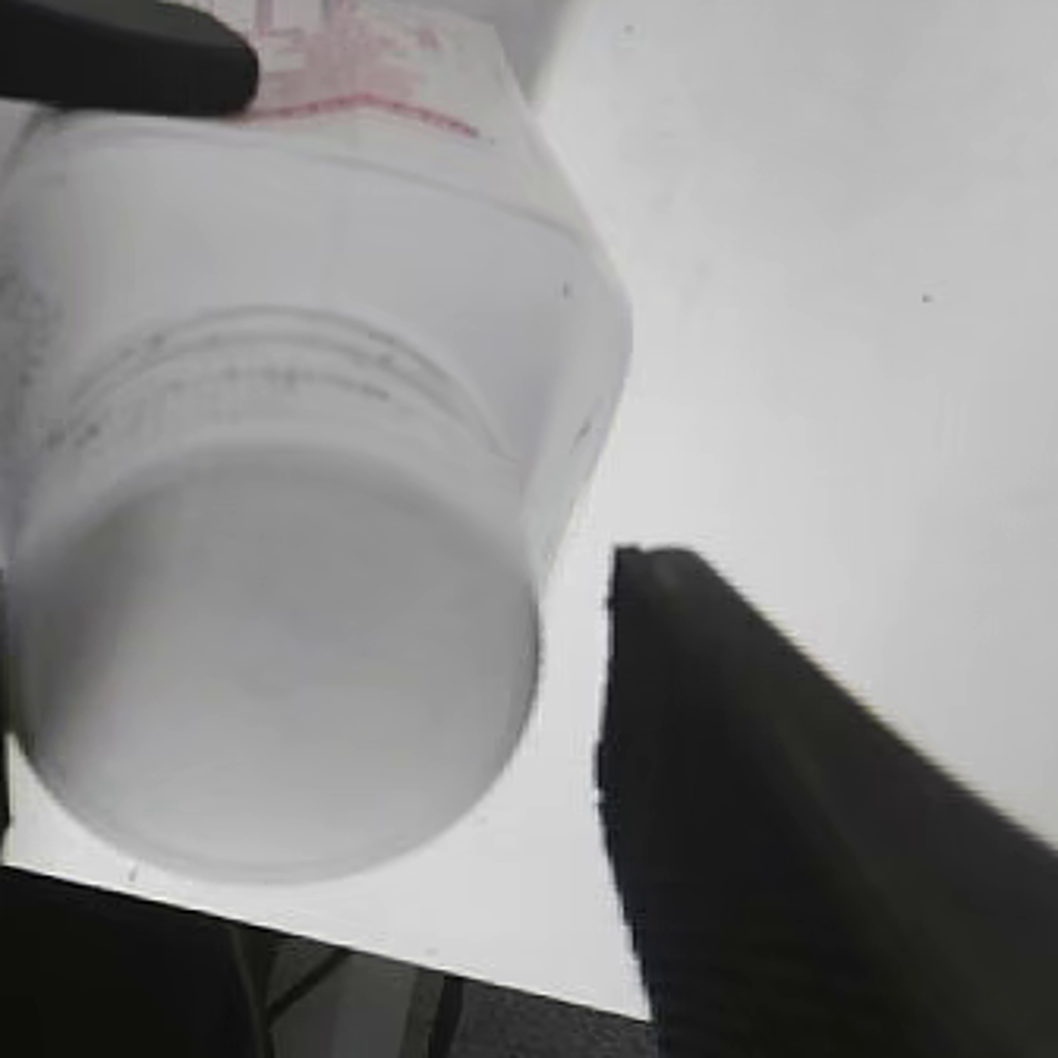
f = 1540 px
Query: how wide the cap is, in mm?
Result: 37 millimeters
Query: Could you estimate how far the cap is from the camera, in mm?
Result: 107 millimeters
